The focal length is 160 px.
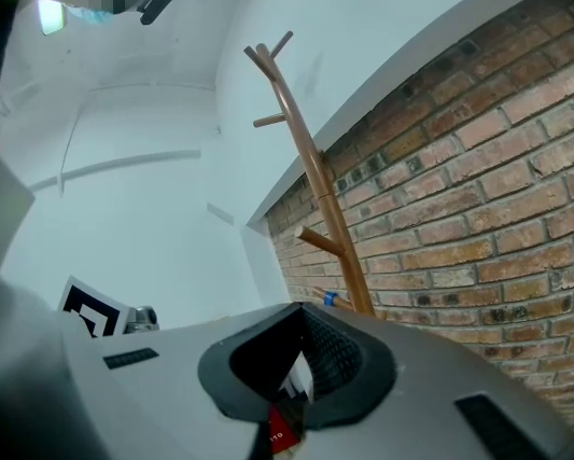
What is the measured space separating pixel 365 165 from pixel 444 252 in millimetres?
318

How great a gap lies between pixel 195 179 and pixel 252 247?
0.70 m

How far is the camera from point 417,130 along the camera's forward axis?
27.6 cm

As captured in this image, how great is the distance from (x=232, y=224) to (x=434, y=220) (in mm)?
1181

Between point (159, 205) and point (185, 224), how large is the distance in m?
0.24

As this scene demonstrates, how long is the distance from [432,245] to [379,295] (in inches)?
9.78

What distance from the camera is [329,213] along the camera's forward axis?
247mm

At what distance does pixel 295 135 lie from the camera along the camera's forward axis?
0.27m

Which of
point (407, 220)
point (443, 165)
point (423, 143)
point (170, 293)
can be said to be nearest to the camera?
point (443, 165)

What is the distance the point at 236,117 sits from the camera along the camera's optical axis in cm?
90.0

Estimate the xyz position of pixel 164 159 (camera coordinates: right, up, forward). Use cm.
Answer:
(-100.0, 55.2, 110.2)

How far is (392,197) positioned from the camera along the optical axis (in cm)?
37.9

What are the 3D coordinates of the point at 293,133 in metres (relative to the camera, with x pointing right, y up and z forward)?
(0.009, 0.177, 0.271)

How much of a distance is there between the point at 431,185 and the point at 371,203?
0.18m

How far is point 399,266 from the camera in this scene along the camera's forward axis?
0.40 m

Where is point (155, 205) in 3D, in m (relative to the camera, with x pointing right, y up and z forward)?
(-0.939, 0.169, 1.001)

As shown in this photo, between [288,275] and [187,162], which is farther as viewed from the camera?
[187,162]

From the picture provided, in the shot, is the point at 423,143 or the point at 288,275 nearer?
the point at 423,143

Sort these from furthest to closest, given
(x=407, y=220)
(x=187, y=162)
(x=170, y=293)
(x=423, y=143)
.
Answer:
(x=187, y=162) > (x=170, y=293) > (x=407, y=220) > (x=423, y=143)

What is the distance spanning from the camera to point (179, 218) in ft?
3.47

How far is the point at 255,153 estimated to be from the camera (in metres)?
0.73

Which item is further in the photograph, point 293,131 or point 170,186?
point 170,186

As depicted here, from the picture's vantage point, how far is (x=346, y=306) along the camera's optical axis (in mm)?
250
